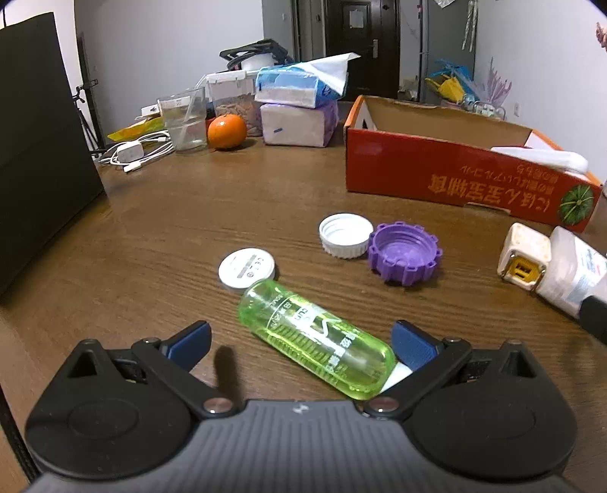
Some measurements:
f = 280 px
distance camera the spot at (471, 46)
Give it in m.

1.80

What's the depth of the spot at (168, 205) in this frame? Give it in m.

0.29

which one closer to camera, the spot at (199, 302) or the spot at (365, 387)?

spot at (365, 387)

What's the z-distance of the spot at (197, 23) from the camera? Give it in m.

1.95

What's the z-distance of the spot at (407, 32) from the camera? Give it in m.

3.06

